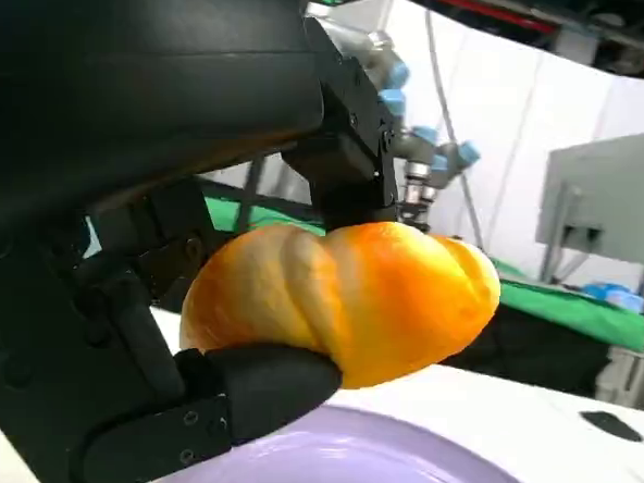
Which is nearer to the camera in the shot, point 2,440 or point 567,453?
point 2,440

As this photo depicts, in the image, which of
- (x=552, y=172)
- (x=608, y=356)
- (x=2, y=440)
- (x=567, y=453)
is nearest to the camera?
(x=2, y=440)

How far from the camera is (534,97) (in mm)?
2002

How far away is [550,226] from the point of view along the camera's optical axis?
1423 millimetres

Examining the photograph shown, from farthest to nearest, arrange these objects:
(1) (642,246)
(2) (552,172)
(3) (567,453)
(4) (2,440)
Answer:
(2) (552,172)
(1) (642,246)
(3) (567,453)
(4) (2,440)

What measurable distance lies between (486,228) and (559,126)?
611 millimetres

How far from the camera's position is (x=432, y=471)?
255 millimetres

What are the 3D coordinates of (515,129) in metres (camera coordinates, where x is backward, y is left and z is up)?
(-2.009, -0.915, 0.532)

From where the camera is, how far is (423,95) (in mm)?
1900

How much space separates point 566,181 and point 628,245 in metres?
0.315

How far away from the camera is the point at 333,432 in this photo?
0.892 ft

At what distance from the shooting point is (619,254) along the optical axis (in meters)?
1.181

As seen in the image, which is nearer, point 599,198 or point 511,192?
point 599,198

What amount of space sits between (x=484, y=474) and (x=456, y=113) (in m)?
1.945

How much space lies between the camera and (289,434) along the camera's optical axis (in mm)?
260

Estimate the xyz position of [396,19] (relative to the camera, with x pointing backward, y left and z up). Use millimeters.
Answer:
(-1851, -323, 970)

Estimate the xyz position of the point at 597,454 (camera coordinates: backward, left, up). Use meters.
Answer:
(-0.368, -0.244, -0.189)

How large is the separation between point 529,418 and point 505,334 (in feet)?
1.195

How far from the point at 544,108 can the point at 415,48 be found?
698mm

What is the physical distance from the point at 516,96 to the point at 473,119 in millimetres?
237

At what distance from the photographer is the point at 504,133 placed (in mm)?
2007

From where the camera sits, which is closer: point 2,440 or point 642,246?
point 2,440

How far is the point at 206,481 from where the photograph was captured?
0.685 feet
